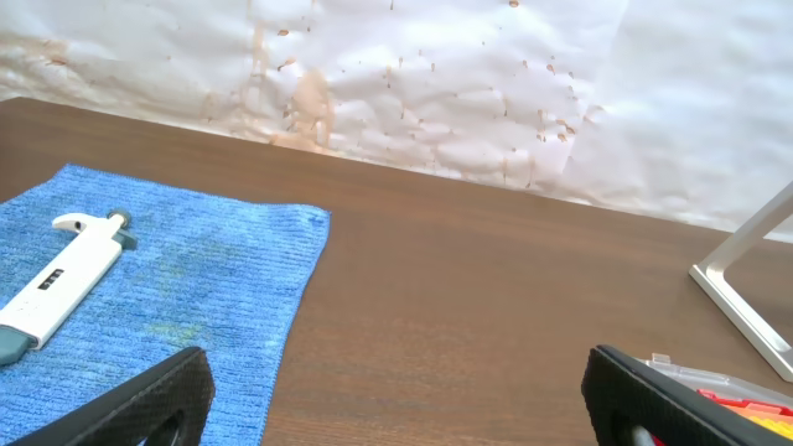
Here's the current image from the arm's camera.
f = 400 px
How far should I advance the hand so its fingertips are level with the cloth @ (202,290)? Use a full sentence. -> To be level with the cloth @ (202,290), the gripper must still advance 18.7 cm.
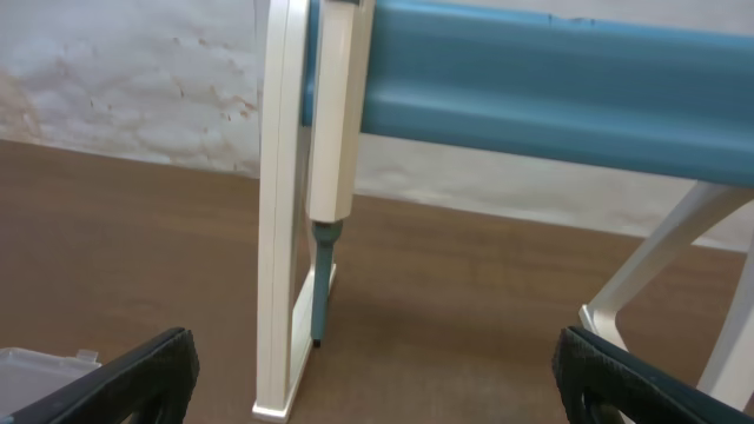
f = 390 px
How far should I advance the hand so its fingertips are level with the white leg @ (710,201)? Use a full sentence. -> To be level with the white leg @ (710,201), the gripper must still advance 15.6 cm.
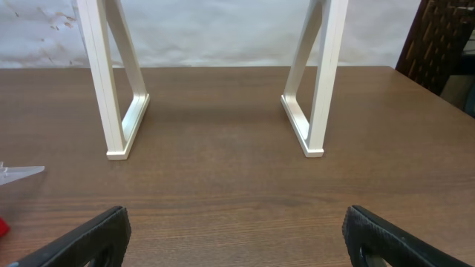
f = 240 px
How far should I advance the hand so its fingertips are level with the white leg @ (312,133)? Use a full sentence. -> To be level with the white leg @ (312,133), the gripper must still advance 24.1 cm.
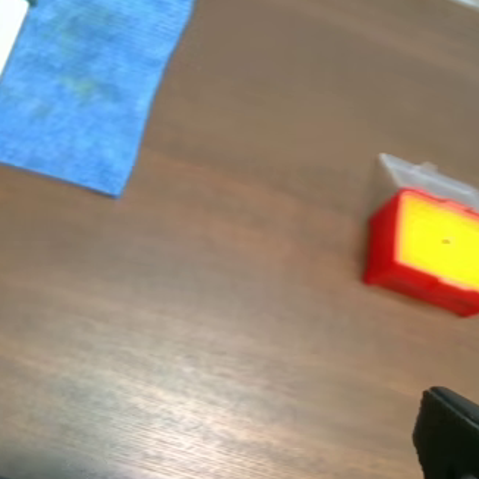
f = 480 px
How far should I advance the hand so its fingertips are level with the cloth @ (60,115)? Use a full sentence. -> To be level with the cloth @ (60,115), the gripper must still advance 39.8 cm.
